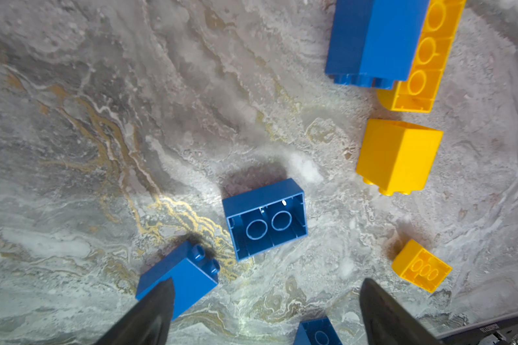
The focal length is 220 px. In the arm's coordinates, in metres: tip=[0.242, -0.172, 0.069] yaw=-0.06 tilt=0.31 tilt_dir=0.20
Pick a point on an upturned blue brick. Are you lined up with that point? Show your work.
Upturned blue brick: at (265, 218)
Where the gripper would land: (247, 229)
Offset right in the picture ≈ 0.013 m
Offset up in the picture ≈ 0.002 m
Picture right, in the arm's axes = (cos(yaw), sin(yaw)) = (cos(-0.06), sin(-0.06)) = (0.998, -0.060)
Picture up, in the arm's axes = (-sin(yaw), cos(yaw)) = (0.060, 0.998)
Move = offset right · picture right + offset up · picture up = 0.013 · (0.998, -0.060) + 0.002 · (0.060, 0.998) = (0.013, 0.001) m
New position = tip + move = (0.242, -0.172) + (0.013, 0.001) = (0.255, -0.171) m
Distance to move = √(0.013² + 0.001²) = 0.013 m
Lined up (within 0.02 m)? 0.013 < 0.02, so yes
